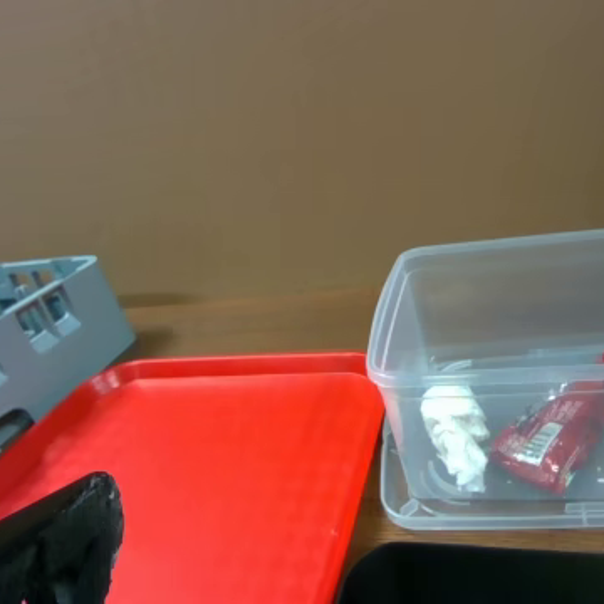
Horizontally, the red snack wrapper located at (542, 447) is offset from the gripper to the right.
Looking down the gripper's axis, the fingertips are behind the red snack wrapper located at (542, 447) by 0.16 meters.
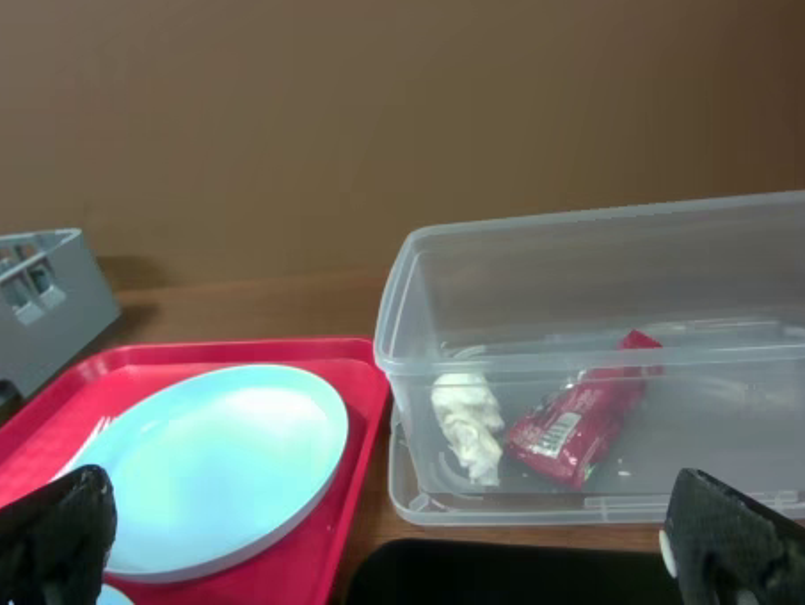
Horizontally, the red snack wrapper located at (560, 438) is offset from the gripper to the right.
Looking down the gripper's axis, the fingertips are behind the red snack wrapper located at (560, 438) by 0.16 meters.
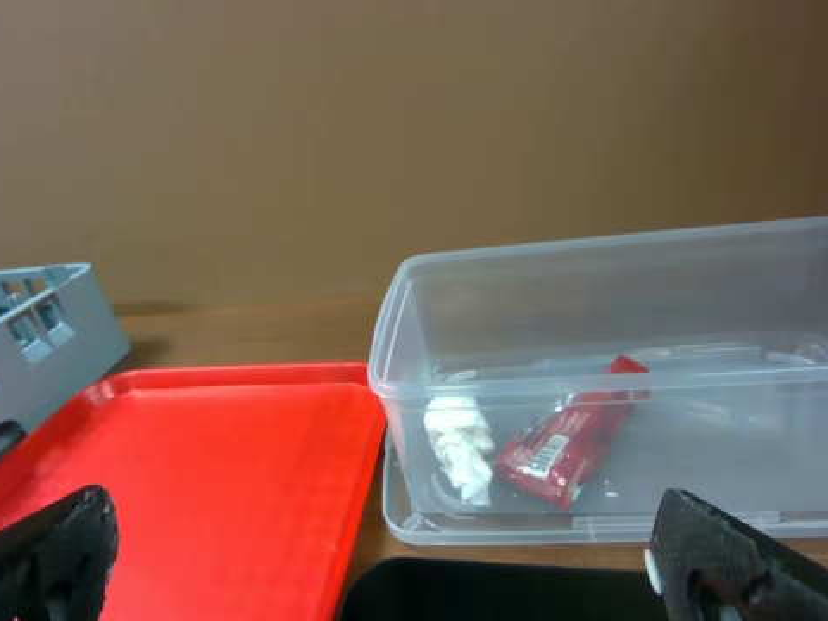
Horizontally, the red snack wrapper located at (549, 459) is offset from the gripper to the right.
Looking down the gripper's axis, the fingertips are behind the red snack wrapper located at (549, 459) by 0.16 meters.
